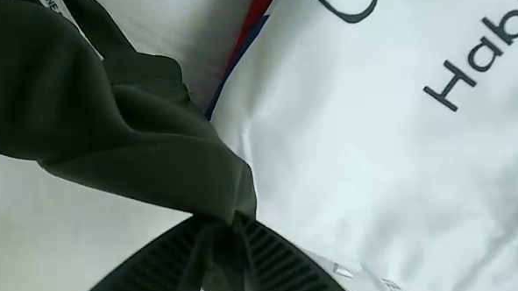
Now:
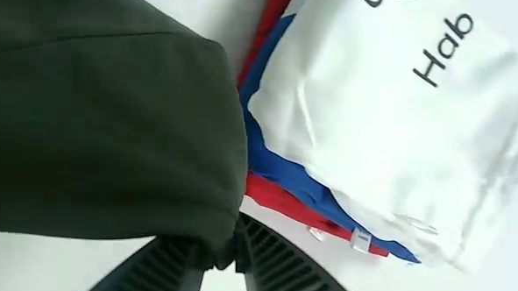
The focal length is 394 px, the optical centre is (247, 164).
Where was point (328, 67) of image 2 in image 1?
[281, 106]
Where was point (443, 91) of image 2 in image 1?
[468, 116]
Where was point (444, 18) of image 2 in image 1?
[483, 17]
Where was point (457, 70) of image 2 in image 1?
[495, 87]
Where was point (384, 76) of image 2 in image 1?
[368, 107]
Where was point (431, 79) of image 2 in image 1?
[450, 100]
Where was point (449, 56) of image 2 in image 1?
[484, 68]
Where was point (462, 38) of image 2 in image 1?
[509, 43]
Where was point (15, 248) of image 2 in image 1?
[12, 240]
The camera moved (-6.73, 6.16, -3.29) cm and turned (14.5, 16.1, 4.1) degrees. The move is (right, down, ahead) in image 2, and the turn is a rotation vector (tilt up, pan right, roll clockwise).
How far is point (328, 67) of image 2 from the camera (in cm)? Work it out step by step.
In image 1: (281, 106)
Lens distortion: small
Corrected for the turn = (281, 106) rotated by (-14.5, -16.1, -4.1) degrees = (168, 208)
Shift in x = 168 − 328 = -160 px
Pixels from centre = 168 − 247 = -79 px
Depth = (focal length × move right − pixels from centre × move ahead) ÷ shift = (394 × (-6.73) − (-79) × (-3.29)) ÷ (-160) = (-2651.62 − 259.91) ÷ (-160) = -2911.53 ÷ (-160) = 18.2 cm
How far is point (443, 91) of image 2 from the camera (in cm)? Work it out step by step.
In image 1: (468, 116)
Lens distortion: small
Corrected for the turn = (468, 116) rotated by (-14.5, -16.1, -4.1) degrees = (339, 206)
Shift in y = 206 − 91 = 115 px
Pixels from centre = 206 − 164 = 42 px
Depth = (focal length × move down − pixels from centre × move ahead) ÷ shift = (394 × 6.16 − 42 × (-3.29)) ÷ 115 = (2427.04 − (-138.18)) ÷ 115 = 2565.22 ÷ 115 = 22.3 cm
